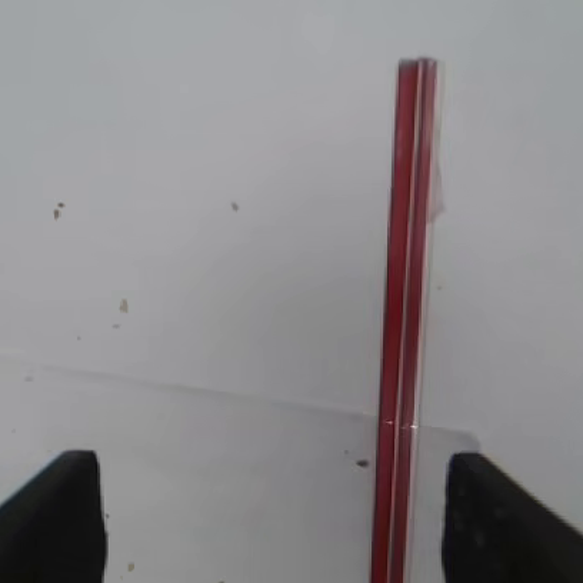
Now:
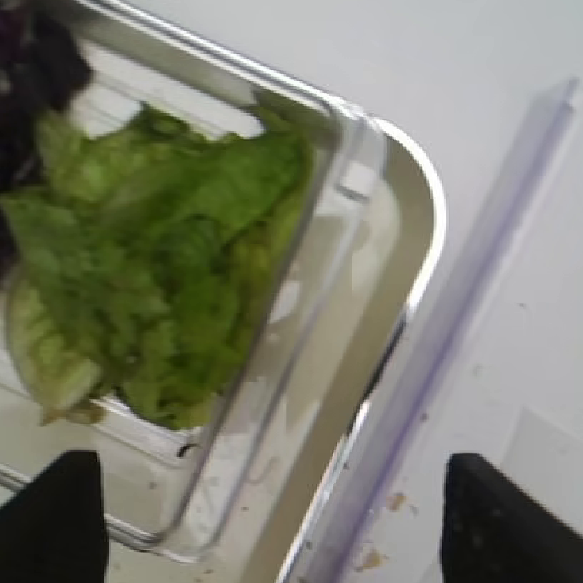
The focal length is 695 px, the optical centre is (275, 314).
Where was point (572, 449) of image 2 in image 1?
[40, 371]
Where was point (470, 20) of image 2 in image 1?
out of view
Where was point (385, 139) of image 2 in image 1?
out of view
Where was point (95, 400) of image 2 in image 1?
out of view
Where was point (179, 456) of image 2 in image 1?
out of view
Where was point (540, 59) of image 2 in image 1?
out of view
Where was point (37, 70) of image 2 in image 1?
out of view
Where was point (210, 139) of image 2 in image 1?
out of view
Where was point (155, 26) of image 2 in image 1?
out of view
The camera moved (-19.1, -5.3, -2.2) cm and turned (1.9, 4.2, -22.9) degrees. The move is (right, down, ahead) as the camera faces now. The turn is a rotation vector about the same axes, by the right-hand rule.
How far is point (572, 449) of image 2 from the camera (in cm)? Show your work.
In image 1: (40, 371)
Lens distortion: small
With the camera's turn undone = (40, 371) rotated by (-1.9, -4.2, 22.9) degrees = (-26, 286)
Shift in x = -26 − 572 = -598 px
Pixels from centre = -26 − 275 = -301 px
Depth = (focal length × move right − pixels from centre × move ahead) / shift = (695 × (-19.1) − (-301) × (-2.2)) / (-598) = (-13274.5 − 662.2) / (-598) = -13936.7 / (-598) = 23.3 cm
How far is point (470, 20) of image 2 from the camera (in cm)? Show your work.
In image 1: out of view, so can't triangulate
Depth ≈ 22.0 cm
